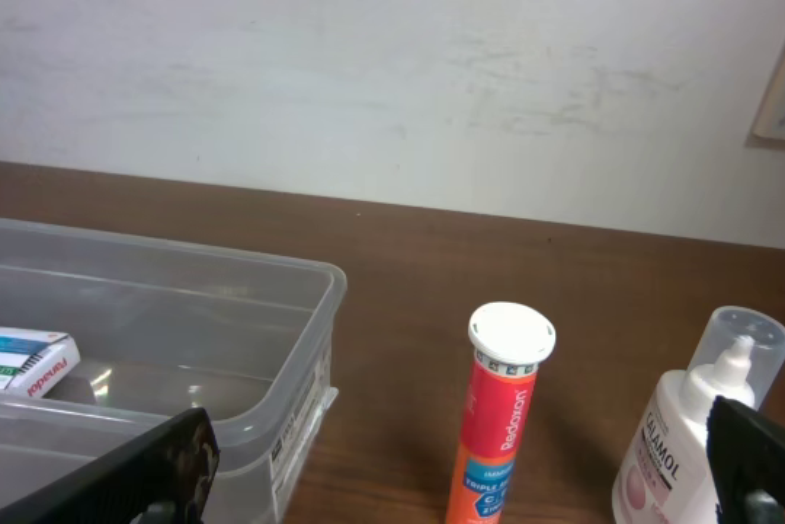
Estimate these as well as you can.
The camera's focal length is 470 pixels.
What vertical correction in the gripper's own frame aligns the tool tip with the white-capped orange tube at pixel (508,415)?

You'd move 6.6 cm down.

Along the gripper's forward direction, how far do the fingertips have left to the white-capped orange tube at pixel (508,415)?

7.6 cm more.

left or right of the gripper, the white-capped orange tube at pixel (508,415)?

Right, that's it.

